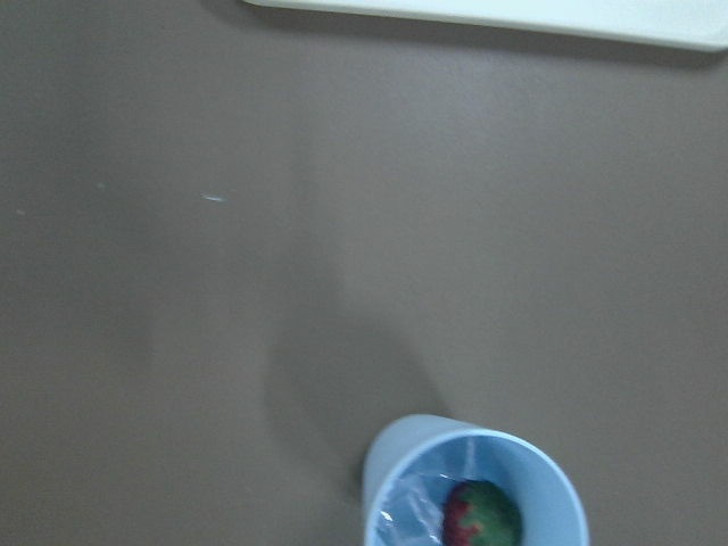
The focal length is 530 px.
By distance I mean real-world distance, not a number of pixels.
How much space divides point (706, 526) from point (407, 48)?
29.1cm

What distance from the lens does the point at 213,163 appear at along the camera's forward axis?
0.25 meters

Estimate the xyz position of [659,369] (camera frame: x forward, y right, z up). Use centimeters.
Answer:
(27.5, 15.3, -4.8)

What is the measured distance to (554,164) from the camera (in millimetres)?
276

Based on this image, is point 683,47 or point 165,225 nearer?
point 165,225

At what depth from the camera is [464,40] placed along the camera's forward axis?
0.27 metres

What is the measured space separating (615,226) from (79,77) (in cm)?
27.6

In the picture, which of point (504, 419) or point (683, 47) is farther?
point (683, 47)

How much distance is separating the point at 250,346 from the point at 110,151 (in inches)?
4.43

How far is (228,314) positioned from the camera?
0.820 ft

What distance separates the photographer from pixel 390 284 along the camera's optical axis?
261mm

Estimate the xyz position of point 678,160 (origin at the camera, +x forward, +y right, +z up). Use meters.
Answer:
(0.285, 0.169, 0.062)

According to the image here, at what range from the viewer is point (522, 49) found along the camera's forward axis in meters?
0.28

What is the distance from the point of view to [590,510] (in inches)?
10.44

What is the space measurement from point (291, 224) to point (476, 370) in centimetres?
11.6

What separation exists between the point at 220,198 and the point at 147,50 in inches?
3.13

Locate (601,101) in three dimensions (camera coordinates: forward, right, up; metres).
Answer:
(0.281, 0.126, 0.093)

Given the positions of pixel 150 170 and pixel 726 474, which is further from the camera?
pixel 726 474

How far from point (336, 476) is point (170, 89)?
0.20m

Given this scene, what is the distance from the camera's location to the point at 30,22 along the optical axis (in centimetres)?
24.8

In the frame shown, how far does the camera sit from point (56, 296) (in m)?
0.24
